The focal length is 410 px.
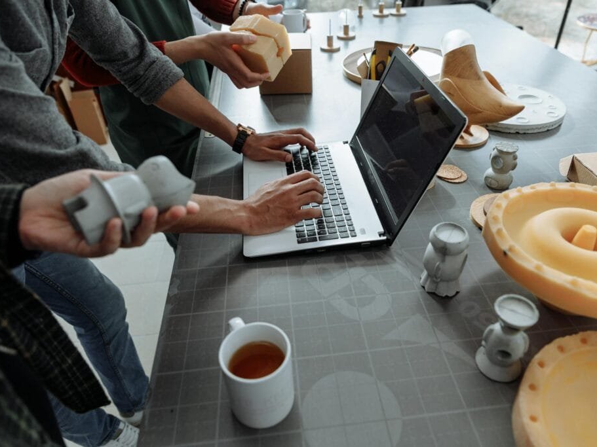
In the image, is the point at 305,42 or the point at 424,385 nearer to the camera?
the point at 424,385

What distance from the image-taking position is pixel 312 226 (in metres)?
0.84

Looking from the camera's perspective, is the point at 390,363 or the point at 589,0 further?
the point at 589,0

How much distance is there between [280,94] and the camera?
1446mm

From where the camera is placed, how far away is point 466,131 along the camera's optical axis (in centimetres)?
111

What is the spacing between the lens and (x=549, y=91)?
1.33 m

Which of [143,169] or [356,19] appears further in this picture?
[356,19]

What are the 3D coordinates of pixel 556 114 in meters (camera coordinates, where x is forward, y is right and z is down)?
(1.16, 0.75, -0.32)

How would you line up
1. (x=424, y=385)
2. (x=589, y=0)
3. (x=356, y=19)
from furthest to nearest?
(x=589, y=0)
(x=356, y=19)
(x=424, y=385)

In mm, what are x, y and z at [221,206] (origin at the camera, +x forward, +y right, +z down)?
(806, -150, -34)

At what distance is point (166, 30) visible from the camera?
1.25 meters

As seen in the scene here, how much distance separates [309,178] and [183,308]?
0.37 meters

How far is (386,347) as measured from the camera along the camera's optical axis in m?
0.63

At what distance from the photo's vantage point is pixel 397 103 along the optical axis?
88cm

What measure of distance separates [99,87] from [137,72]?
1.13 ft

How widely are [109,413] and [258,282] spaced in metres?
0.86

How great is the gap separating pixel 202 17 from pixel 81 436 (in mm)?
2030

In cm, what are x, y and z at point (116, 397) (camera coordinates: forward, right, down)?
(124, -54, 52)

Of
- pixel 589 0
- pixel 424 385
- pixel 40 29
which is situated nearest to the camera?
pixel 424 385

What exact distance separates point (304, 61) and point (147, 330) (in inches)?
47.3

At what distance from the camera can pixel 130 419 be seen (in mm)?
1289

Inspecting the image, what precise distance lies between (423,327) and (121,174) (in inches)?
19.7

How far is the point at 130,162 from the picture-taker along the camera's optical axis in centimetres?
139
